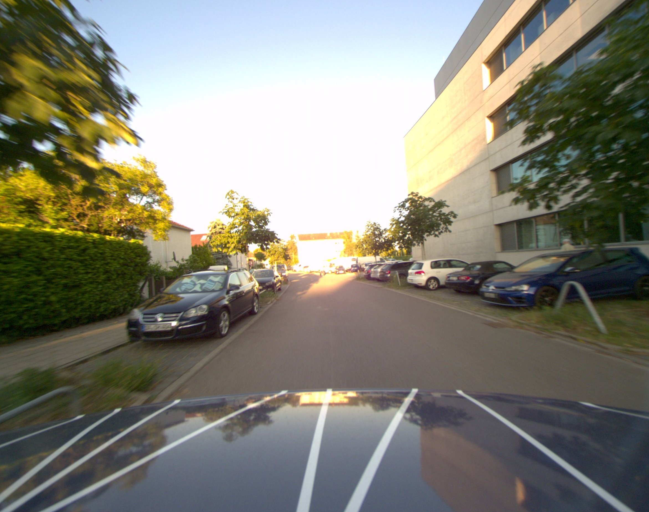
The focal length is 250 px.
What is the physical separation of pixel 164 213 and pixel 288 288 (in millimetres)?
9939

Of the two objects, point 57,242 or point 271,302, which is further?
point 271,302

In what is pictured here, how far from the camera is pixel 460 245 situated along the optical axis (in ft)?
64.4

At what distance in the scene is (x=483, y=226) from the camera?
55.6ft

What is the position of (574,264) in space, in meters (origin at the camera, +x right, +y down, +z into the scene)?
(6.52, 0.23, 6.41)

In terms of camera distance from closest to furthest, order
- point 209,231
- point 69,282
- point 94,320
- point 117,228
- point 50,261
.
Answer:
1. point 50,261
2. point 69,282
3. point 94,320
4. point 117,228
5. point 209,231

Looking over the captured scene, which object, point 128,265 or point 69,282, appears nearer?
point 69,282

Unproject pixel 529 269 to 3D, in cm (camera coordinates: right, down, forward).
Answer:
(623, 41, 750)

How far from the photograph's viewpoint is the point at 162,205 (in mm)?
10944

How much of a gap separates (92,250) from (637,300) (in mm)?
14549

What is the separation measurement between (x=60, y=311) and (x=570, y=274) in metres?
12.6

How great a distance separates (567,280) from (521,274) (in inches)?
48.5

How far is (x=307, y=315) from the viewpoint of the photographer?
8233 millimetres

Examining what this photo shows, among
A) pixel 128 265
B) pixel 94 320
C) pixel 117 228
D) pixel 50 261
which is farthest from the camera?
pixel 117 228

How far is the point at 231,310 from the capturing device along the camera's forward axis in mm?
5938

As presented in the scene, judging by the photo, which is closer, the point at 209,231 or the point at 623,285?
the point at 623,285

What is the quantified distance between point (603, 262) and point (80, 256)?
13.7m

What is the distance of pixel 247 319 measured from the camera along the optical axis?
8.00 meters

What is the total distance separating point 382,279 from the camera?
55.3ft

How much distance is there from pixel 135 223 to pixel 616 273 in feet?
49.1

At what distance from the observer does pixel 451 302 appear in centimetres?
917

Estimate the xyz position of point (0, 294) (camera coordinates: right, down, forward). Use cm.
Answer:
(-635, 75, 509)

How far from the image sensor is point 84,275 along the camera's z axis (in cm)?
689
